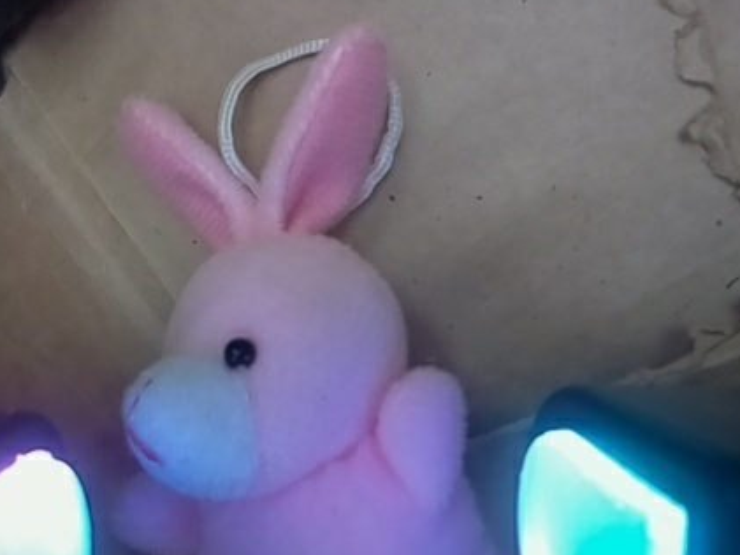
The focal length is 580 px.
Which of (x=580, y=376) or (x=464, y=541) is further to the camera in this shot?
(x=580, y=376)

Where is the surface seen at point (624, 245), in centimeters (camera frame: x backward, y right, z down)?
(-9.3, 3.9, -0.5)

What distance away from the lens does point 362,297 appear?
0.079 m

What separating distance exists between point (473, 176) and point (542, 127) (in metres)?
0.012

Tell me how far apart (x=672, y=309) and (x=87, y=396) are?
3.74 inches

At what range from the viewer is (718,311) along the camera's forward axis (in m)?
0.094

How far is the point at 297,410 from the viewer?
71 mm

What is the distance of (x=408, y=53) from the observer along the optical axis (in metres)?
0.088

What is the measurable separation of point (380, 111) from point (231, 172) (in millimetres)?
24

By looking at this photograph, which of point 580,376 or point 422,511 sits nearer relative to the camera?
point 422,511

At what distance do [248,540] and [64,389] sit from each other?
4.3 cm

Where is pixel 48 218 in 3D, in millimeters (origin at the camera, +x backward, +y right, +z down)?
(-95, -57, -10)

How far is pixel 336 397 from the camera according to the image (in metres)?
0.073

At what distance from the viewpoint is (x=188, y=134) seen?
87mm

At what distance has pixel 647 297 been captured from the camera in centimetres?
9.5

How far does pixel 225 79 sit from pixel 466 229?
1.77 inches

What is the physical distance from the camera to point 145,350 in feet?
0.328

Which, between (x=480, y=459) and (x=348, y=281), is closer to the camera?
(x=348, y=281)

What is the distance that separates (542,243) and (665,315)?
2.2 cm

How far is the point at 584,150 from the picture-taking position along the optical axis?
0.296 ft

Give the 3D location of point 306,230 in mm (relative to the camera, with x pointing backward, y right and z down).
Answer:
(-87, -9, -7)
